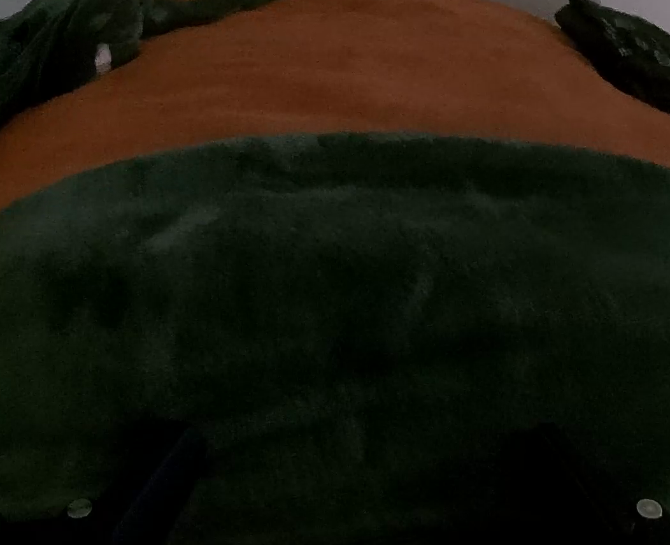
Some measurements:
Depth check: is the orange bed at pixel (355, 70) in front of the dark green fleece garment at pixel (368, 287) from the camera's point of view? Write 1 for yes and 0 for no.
0
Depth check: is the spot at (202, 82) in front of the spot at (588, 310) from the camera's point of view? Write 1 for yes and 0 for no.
0
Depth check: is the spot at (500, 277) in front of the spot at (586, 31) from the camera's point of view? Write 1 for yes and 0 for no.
1
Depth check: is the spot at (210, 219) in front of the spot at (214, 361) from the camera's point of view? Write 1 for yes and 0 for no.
0
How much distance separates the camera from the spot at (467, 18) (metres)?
Somewhere near 0.428 meters.
